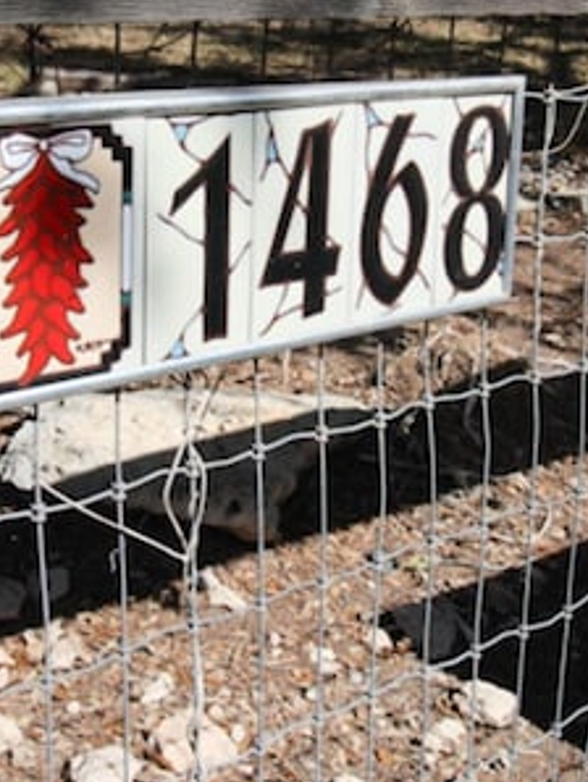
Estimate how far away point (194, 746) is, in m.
2.871
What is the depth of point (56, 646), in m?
3.148
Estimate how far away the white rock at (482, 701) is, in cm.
307.4
